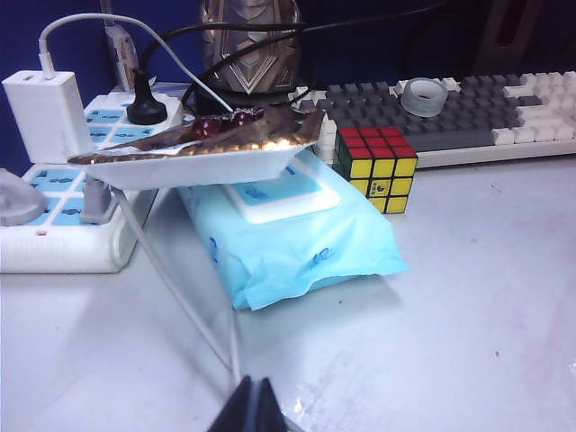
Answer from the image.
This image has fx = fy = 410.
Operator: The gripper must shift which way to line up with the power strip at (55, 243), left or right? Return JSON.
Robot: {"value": "left"}
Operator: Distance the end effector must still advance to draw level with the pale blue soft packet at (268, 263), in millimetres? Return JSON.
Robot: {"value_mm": 129}
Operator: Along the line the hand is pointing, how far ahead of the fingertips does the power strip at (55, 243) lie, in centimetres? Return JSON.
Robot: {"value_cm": 16.3}
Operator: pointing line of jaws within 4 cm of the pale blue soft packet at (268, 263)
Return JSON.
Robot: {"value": false}
